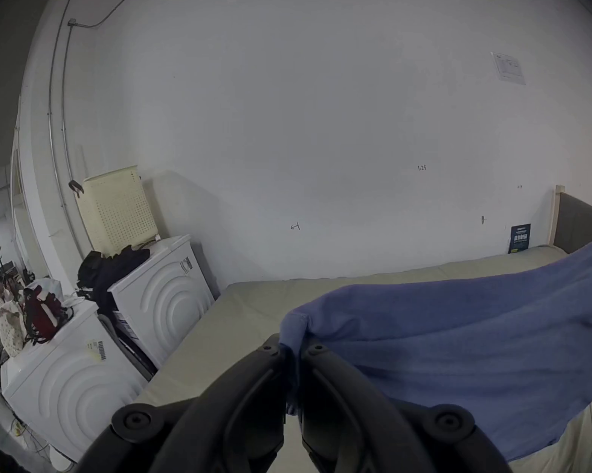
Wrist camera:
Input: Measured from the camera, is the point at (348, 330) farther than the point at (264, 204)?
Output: no
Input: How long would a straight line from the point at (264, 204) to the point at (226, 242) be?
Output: about 33.9 centimetres
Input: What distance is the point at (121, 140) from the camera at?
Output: about 106.5 centimetres
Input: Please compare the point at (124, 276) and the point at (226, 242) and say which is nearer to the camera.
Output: the point at (124, 276)
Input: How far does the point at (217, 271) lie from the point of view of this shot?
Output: about 128.0 centimetres
